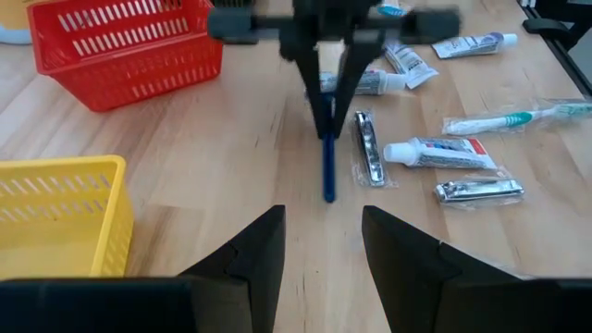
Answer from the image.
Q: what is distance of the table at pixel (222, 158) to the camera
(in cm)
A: 25.6
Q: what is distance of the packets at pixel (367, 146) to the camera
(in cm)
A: 26.4
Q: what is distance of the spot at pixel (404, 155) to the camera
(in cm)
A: 24.8
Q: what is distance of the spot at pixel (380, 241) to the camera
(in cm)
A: 8.7
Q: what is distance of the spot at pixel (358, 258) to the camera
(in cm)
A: 21.2
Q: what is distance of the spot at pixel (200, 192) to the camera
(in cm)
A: 23.5
